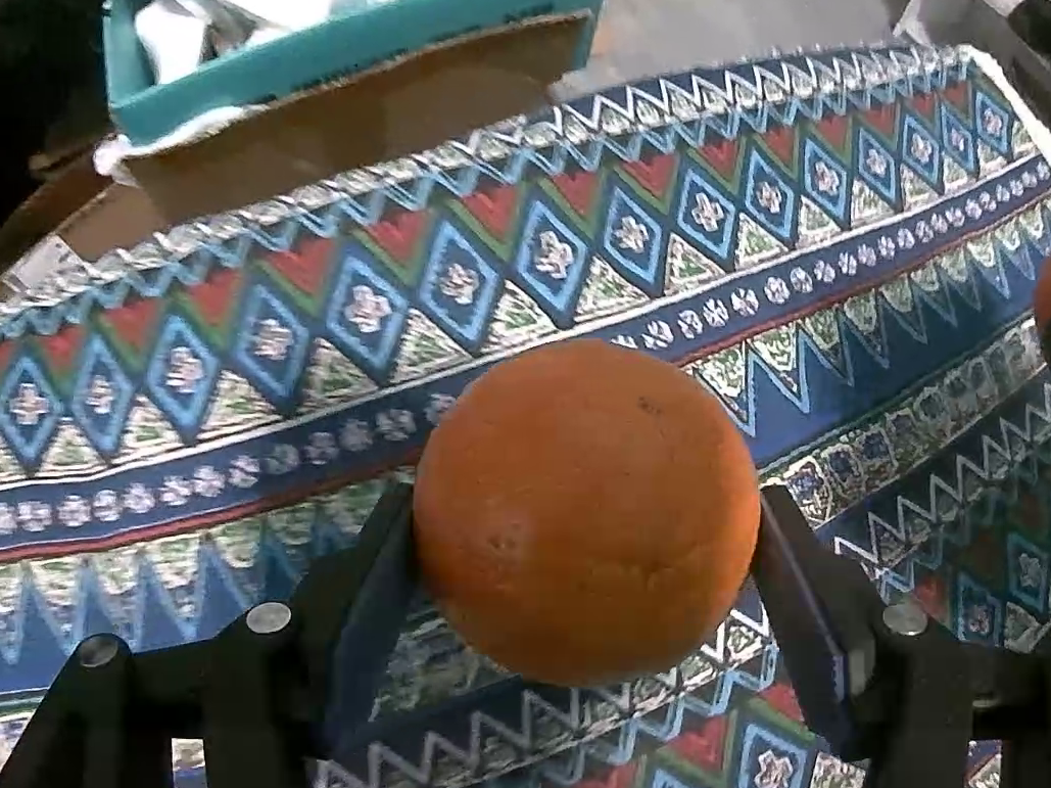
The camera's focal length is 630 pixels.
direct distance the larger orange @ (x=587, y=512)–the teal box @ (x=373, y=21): 33.9 centimeters
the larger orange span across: 5.6 centimeters
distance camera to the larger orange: 8.6 centimeters
